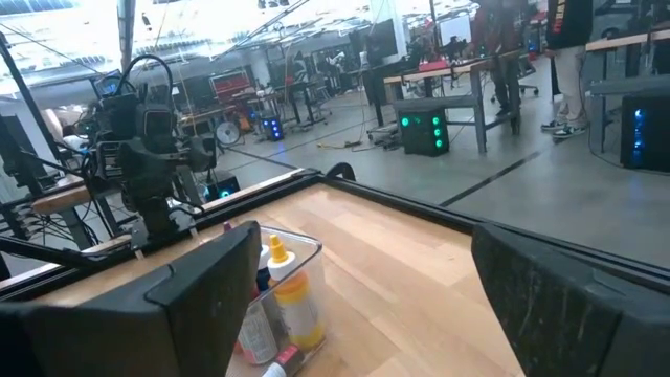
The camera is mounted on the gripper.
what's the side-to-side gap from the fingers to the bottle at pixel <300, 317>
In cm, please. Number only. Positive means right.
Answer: -4.1
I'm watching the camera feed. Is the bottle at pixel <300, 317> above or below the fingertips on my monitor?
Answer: Below.
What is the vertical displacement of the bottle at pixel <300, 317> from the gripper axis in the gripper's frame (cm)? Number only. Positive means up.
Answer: -16.9
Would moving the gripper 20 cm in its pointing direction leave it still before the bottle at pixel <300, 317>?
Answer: Nope.
